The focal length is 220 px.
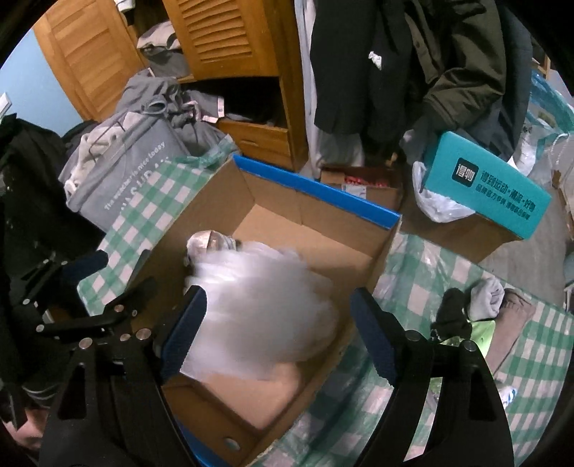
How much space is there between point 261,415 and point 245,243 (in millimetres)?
248

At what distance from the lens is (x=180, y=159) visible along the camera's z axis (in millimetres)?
501

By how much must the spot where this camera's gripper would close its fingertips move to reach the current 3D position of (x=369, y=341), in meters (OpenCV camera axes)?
(0.039, 0.011, -0.047)

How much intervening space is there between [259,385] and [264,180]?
0.27 metres

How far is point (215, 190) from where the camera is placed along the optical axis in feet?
0.92

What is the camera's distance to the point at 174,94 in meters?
0.64

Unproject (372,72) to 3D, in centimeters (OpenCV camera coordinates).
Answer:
(19.7, -33.4, 34.3)

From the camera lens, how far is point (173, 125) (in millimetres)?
720

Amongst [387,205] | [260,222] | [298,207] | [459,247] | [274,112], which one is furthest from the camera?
[274,112]

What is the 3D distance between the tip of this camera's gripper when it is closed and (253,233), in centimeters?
21.8

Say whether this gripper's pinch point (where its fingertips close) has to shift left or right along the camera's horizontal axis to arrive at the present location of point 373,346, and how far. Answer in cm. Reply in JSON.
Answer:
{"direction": "right", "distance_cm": 3.9}

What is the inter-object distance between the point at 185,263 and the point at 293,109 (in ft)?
1.93

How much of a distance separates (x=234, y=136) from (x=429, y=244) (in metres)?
0.83

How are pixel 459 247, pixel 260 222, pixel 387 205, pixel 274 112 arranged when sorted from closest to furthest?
pixel 260 222, pixel 459 247, pixel 387 205, pixel 274 112

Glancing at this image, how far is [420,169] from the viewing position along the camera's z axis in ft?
1.25

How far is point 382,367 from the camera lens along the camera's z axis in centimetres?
6.7

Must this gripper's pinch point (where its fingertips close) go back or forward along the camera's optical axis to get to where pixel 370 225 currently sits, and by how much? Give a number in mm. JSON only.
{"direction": "forward", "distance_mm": 97}

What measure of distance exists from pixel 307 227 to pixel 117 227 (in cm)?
41.6

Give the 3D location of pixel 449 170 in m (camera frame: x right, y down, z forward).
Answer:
(0.334, -0.121, 0.323)

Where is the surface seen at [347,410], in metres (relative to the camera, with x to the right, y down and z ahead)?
(0.080, 0.205, 0.184)

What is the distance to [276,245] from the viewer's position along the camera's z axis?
323mm

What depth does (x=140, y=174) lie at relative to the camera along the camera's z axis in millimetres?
467

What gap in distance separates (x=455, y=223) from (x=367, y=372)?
42.3 cm

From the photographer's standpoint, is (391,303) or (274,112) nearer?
(391,303)

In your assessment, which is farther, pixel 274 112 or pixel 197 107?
pixel 274 112

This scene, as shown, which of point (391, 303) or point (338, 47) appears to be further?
point (338, 47)

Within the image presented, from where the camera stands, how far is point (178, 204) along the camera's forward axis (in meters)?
0.42
